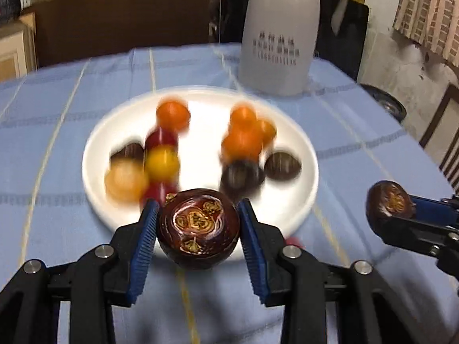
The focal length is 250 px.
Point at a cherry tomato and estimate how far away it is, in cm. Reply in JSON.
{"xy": [172, 114], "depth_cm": 29.9}
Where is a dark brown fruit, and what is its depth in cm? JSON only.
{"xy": [199, 223], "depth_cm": 10.2}
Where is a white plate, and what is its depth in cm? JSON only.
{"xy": [283, 205], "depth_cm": 23.0}
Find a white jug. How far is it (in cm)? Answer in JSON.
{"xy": [283, 8], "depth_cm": 32.7}
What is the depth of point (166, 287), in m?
0.177
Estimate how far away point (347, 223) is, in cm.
22.4
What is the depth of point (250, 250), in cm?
8.7
